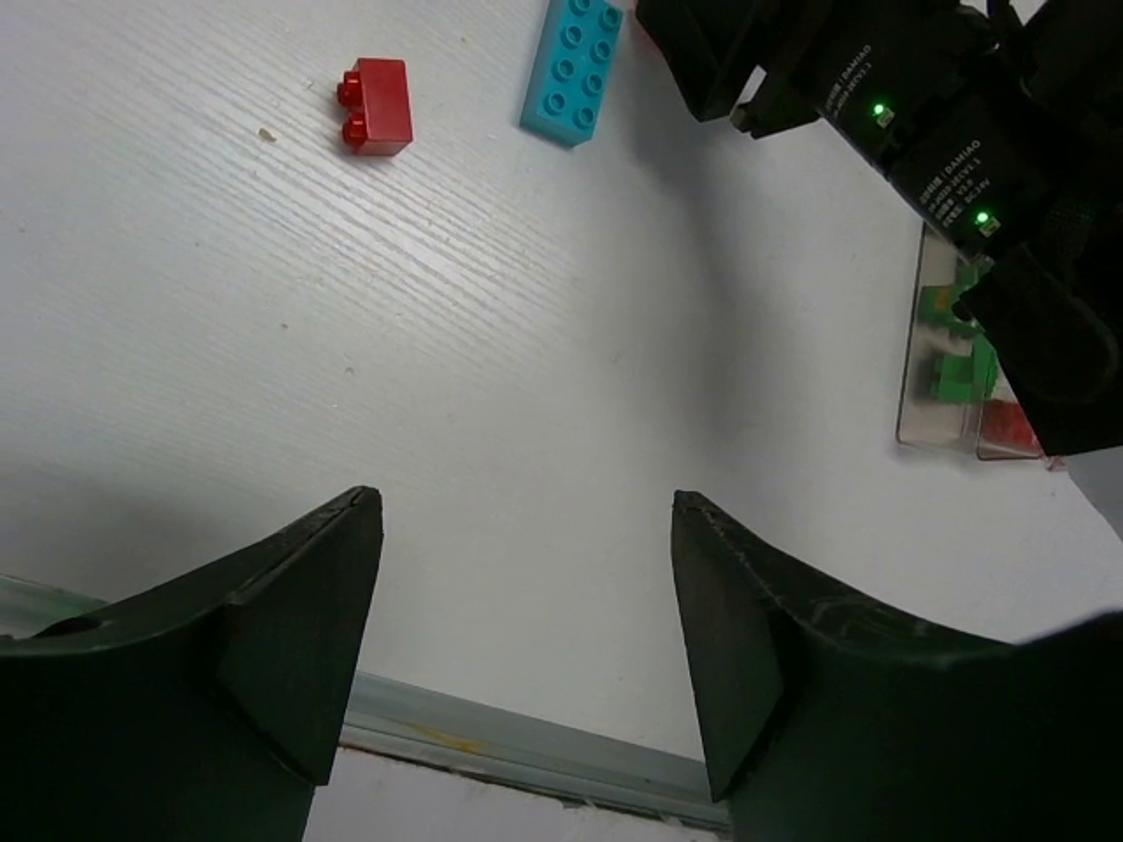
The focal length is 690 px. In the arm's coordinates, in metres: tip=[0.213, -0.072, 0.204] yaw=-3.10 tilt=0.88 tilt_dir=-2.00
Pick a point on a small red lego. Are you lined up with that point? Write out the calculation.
Small red lego: pixel (372, 92)
Going straight down, the gripper lands at: (338, 417)
Offset right in the image ~ 0.011 m
Offset up in the image ~ 0.135 m
Image right, in the arm's axes = (cos(yaw), sin(yaw)) = (cos(-3.10), sin(-3.10)) = (-0.999, -0.042)
Image up, in the arm's axes = (-sin(yaw), cos(yaw)) = (0.042, -0.999)
Move = offset right * image right + offset up * image up = 0.011 * (-0.999, -0.042) + 0.135 * (0.042, -0.999) = (-0.005, -0.135) m
Target = tip + move = (0.213, -0.072) + (-0.005, -0.135) = (0.208, -0.207) m
Distance to move = sqrt((-0.005)**2 + (-0.135)**2) = 0.135 m
Lined up (within 0.02 m)? 0.135 >= 0.02, so no
